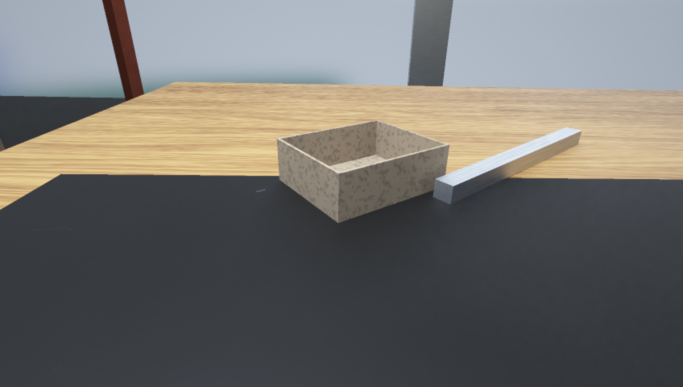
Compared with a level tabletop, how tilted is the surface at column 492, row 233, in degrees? around 0 degrees
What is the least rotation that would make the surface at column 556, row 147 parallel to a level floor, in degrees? around 89 degrees
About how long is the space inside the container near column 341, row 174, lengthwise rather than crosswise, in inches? around 3.4 in
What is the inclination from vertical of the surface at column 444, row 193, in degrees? around 0 degrees
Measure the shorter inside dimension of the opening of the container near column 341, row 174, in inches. around 2.8 in
